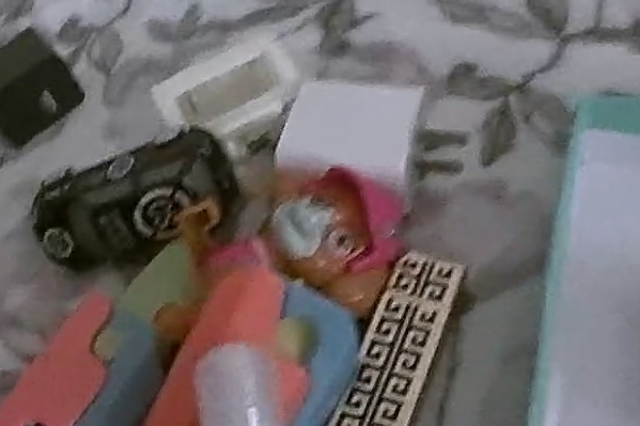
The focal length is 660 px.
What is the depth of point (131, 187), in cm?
20.4
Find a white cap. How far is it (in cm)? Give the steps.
Location: (237, 374)
Edges: (197, 409), (278, 398)
Size in pixels = sqrt((278 - 197)^2 + (409 - 398)^2) = 82 px
Real size: about 1.8 cm
Depth = focal length * real size / size in pixels = 660 * 1.8 / 82 = 14.5 cm
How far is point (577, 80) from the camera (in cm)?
22.4
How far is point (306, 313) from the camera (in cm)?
15.9
